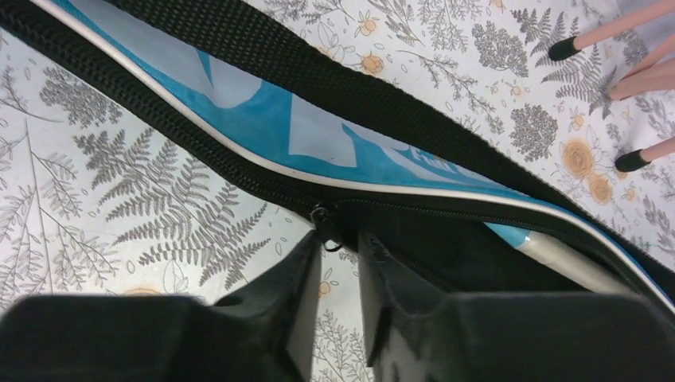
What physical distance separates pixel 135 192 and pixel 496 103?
33.1cm

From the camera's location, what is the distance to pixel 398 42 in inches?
12.73

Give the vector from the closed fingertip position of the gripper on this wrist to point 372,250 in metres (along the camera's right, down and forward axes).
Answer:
(0.012, 0.001, -0.032)

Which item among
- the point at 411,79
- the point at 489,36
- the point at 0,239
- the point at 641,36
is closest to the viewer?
the point at 0,239

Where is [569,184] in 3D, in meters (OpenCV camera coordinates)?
(0.235, -0.011, 0.350)

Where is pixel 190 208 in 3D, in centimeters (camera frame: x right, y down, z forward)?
(-11.4, 1.1, 26.0)

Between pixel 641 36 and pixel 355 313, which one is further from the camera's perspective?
pixel 641 36

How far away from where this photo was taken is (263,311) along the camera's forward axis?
0.064m

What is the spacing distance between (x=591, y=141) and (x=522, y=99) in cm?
9.4

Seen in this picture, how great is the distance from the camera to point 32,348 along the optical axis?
0.031 metres

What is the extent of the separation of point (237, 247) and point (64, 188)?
12.7cm

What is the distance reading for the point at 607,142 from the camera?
14.60 inches

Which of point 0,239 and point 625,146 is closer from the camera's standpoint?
point 0,239

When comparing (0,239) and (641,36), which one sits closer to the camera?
(0,239)

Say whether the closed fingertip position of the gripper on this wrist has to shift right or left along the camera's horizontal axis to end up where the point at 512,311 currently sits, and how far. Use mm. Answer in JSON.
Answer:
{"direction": "right", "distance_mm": 17}

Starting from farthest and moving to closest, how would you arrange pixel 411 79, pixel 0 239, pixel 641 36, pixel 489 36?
pixel 641 36 > pixel 489 36 > pixel 411 79 > pixel 0 239

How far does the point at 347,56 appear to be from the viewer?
1.012ft

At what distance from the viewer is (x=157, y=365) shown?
0.031 m

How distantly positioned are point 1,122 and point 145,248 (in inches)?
5.12

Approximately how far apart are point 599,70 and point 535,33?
0.297ft

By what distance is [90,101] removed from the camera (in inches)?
9.93

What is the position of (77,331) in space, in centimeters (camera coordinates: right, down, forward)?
(-2.5, 1.3, 3.2)

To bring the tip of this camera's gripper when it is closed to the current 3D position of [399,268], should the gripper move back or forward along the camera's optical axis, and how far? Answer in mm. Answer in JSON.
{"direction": "back", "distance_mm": 51}

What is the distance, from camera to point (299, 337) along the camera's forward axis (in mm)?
96

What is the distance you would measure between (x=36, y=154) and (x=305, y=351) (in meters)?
0.255

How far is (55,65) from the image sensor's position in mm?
250

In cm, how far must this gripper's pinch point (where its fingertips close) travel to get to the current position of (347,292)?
14.5
